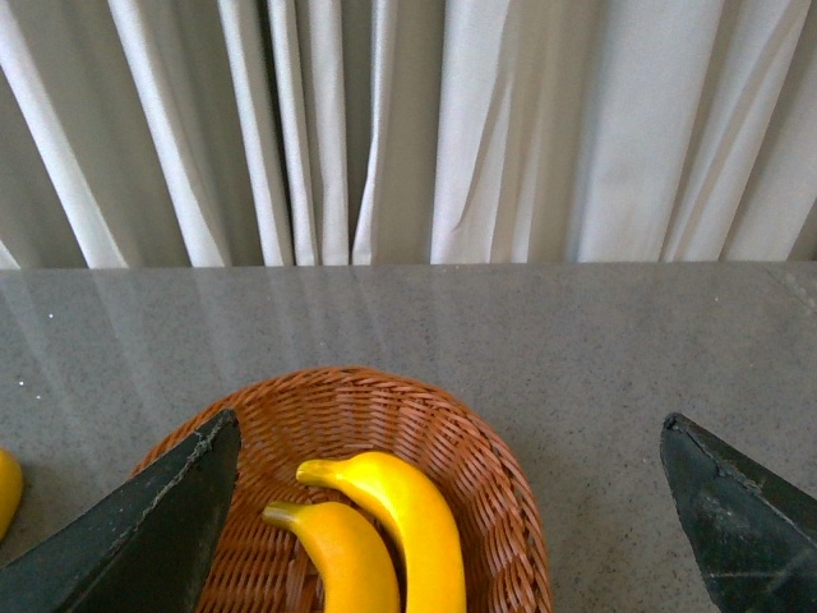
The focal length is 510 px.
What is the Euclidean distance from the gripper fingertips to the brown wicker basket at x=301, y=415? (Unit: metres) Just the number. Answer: 0.29
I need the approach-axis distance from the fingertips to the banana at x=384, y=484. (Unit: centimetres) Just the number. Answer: 14
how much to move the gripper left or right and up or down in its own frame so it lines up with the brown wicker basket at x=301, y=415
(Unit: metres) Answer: left 0.09, down 0.18
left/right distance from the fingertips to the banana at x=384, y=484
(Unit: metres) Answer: left 0.02
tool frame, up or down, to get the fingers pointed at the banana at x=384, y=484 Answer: down
